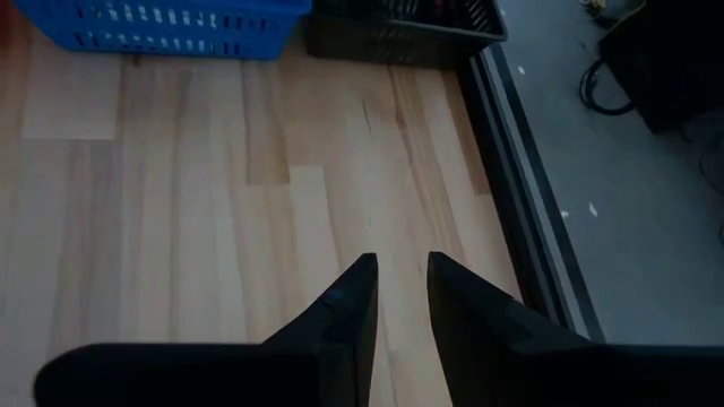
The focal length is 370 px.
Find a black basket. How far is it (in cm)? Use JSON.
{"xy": [421, 33], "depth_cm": 25.2}
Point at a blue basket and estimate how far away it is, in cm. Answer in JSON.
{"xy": [227, 28], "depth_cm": 21.4}
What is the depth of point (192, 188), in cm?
21.4
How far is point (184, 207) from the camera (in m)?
0.21
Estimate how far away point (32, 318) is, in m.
0.17
